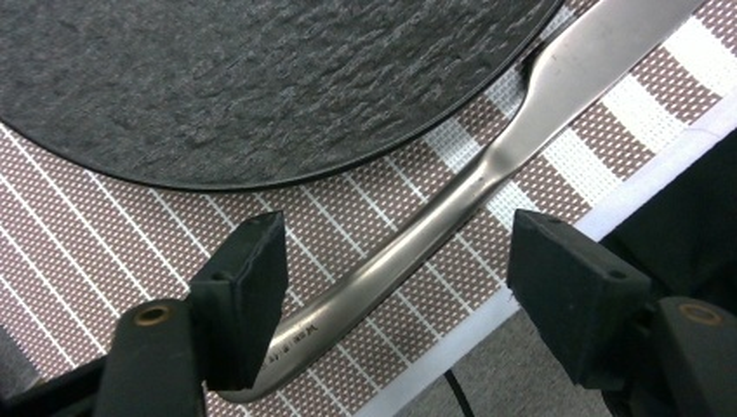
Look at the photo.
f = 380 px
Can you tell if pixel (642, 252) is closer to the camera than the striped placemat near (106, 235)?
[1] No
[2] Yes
1

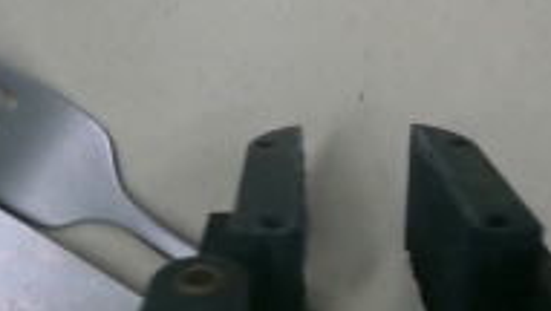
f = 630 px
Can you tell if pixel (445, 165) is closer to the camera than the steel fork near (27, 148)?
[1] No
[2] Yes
2

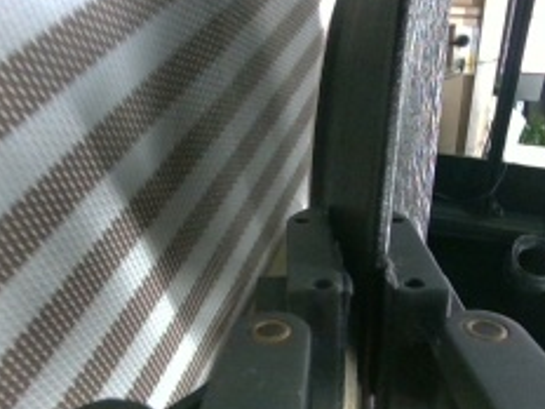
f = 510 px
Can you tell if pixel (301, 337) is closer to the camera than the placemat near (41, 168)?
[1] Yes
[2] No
1

